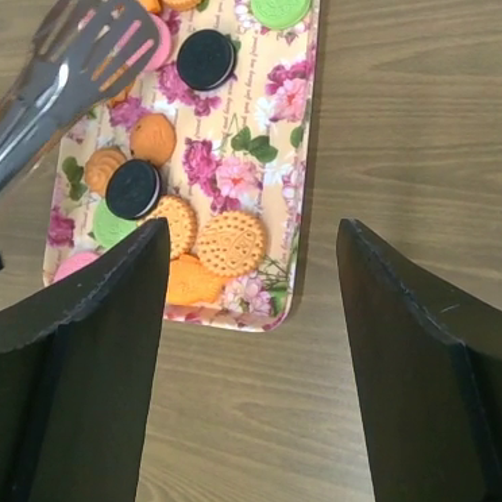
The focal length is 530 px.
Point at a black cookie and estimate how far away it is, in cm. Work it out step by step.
Position in the image: (207, 56)
Edges: (206, 30), (206, 89)
Size in pixels = 89 - 30 = 59 px
Actual size ~ 4.5 cm
Depth = focal length * actual size / size in pixels = 530 * 4.5 / 59 = 40.4 cm
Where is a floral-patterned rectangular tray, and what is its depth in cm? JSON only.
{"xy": [239, 158], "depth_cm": 38.0}
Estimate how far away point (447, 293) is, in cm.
9.6
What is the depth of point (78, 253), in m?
0.424
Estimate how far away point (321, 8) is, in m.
0.378
